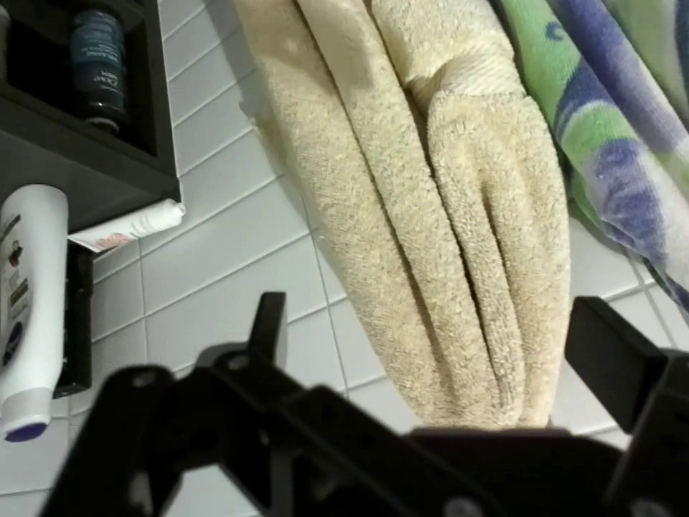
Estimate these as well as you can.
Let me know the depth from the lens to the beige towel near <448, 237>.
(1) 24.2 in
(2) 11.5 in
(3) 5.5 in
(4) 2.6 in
(2)
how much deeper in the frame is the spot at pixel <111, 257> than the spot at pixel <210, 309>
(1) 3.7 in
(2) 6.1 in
(1)
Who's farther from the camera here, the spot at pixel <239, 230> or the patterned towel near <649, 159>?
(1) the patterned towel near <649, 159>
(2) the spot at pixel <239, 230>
(2)
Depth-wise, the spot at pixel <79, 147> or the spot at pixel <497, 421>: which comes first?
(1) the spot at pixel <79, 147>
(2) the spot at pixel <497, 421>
(2)
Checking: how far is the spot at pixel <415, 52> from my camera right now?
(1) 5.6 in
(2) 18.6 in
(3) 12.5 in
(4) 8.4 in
(3)
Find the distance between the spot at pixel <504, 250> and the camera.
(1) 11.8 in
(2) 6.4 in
(1)
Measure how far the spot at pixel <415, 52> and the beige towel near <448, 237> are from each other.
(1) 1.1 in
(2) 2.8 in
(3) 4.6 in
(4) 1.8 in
(3)
